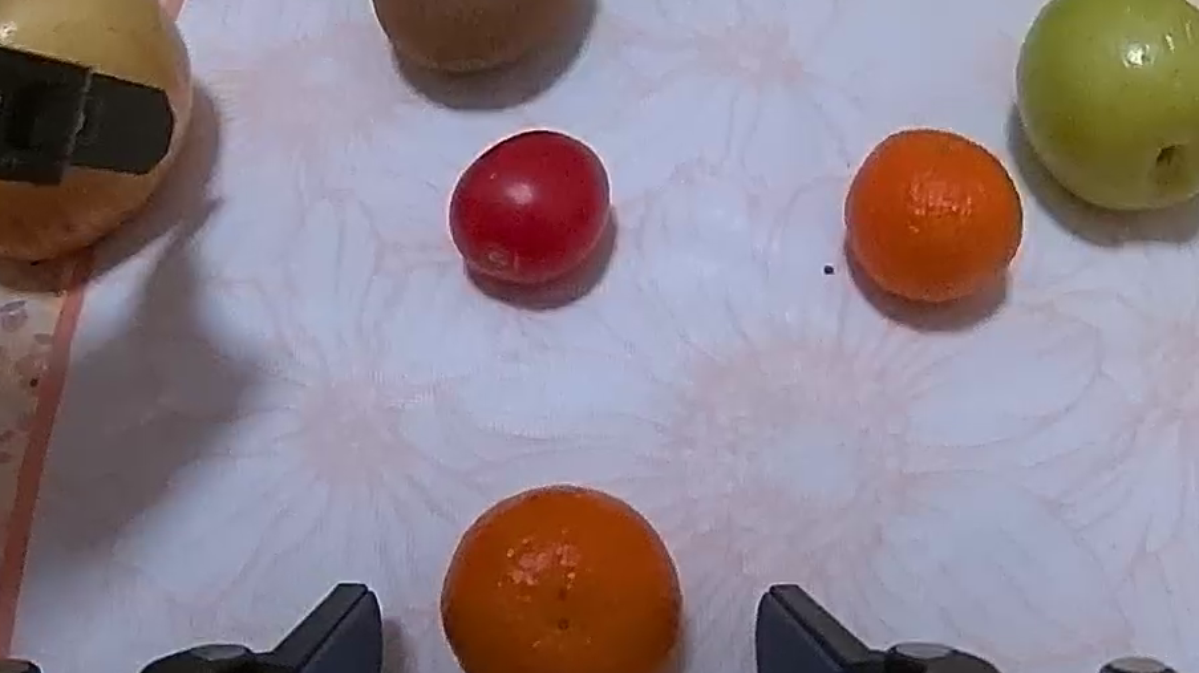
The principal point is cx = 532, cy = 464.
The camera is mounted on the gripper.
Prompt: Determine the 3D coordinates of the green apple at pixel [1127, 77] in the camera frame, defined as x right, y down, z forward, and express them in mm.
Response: [118, -61, 177]

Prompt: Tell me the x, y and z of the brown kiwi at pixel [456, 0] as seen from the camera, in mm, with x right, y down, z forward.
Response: [-23, -82, 210]

